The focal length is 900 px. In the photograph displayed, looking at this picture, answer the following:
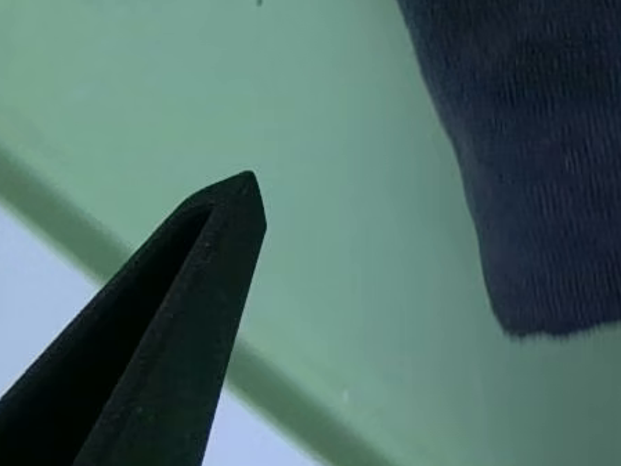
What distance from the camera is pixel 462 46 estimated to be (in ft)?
0.587

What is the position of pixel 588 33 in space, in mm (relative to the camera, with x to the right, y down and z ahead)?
(52, -38, 163)

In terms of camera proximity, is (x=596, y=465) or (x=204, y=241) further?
(x=596, y=465)

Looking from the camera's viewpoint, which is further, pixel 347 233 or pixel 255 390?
pixel 255 390

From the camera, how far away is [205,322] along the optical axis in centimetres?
10.5

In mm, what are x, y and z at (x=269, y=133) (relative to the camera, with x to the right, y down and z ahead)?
(-10, -26, 244)

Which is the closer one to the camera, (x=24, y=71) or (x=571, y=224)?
(x=571, y=224)

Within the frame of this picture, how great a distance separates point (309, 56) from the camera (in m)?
0.234

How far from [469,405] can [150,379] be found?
165 mm

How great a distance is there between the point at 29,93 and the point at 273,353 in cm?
9.6

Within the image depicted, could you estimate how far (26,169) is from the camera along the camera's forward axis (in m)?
0.273

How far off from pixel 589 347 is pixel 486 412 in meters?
0.035

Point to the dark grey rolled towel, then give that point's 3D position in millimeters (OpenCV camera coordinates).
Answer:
[544, 20], at (44, -41, 166)

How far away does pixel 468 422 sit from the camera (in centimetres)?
24.2

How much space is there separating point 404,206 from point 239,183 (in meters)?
0.119

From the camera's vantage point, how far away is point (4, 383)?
0.977 ft

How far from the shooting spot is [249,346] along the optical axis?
26.2 cm

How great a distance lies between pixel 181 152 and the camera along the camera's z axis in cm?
25.4
